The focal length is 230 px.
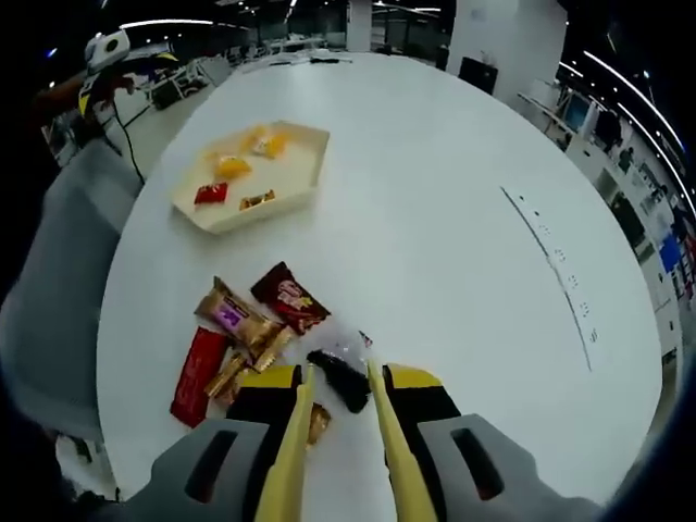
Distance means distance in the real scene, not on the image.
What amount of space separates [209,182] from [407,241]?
0.258m

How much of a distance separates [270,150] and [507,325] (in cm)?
34.1

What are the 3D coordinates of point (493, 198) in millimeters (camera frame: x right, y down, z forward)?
(205, -92, 259)

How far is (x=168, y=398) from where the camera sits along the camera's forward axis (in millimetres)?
126

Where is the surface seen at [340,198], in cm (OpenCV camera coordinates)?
(-0.3, -7.3, 24.2)

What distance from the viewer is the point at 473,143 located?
34.7 cm

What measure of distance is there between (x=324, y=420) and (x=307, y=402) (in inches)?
2.79

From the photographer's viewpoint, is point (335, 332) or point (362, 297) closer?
point (335, 332)

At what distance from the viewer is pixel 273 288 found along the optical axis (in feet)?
0.566

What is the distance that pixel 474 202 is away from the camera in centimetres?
25.0

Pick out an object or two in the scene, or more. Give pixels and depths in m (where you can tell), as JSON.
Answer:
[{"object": "long white strip", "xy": [555, 266]}, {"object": "grey chair", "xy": [65, 272]}, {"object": "clear wrapper", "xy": [339, 375]}, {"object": "tray", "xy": [315, 147], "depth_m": 0.277}]

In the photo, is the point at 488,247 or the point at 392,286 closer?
the point at 392,286

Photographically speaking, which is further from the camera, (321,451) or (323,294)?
(323,294)

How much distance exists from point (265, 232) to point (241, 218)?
29 millimetres

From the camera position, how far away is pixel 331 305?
17.9 centimetres

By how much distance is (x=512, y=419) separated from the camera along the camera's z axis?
122 mm

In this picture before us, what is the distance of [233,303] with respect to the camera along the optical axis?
0.159m

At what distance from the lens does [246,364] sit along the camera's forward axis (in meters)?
0.146
